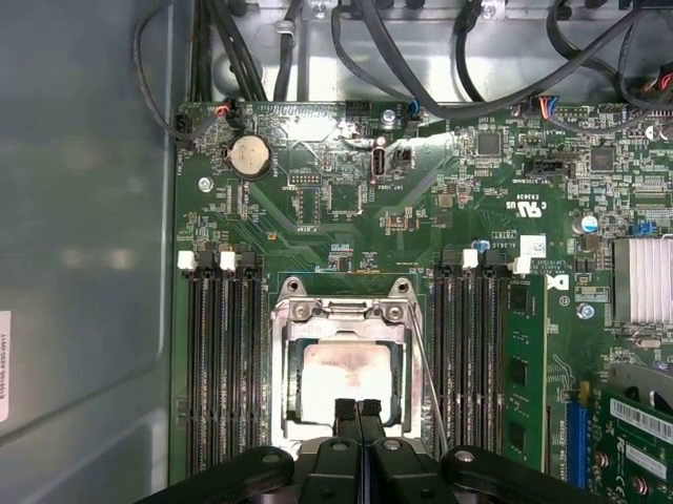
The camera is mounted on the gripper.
Are the camera and the board at pixel (348, 209) separated by more than 370 mm? (Y/N) Answer: N
Report the depth value at the surface at (77, 179). Answer: 143 mm
Camera-to-lowered cpu cover at pixel (340, 309) range? Answer: 207 mm
Does the surface at (39, 476) or the surface at (639, 258) sit farther from the camera? Answer: The surface at (639, 258)
